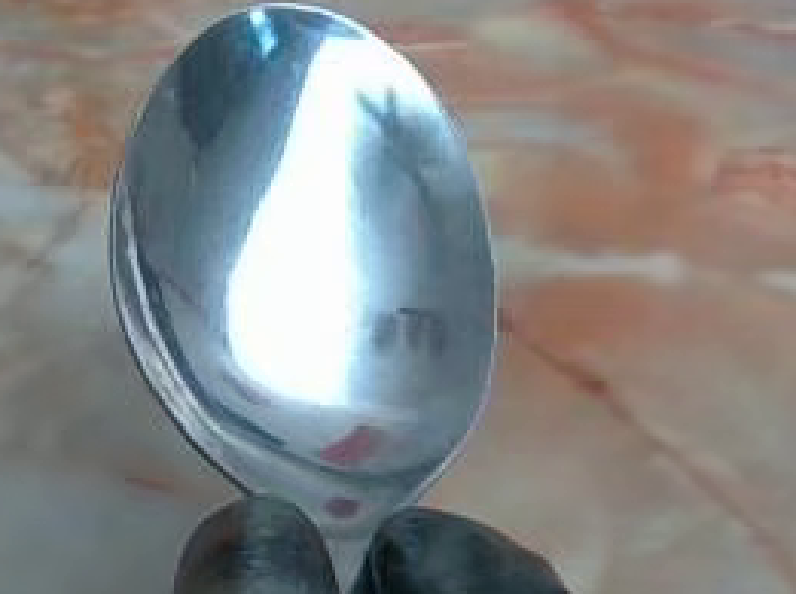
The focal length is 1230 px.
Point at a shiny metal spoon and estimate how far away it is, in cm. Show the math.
Location: (300, 242)
Edges: (162, 75), (456, 449)
Size in the image = sqrt((456 - 162)^2 + (449 - 75)^2) = 476 px
True size ≈ 5.3 cm
Distance from the camera = focal length * true size / size in the image = 1230 * 5.3 / 476 = 13.7 cm
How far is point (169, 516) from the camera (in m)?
0.137
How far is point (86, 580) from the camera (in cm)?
13.5
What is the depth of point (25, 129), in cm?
20.5
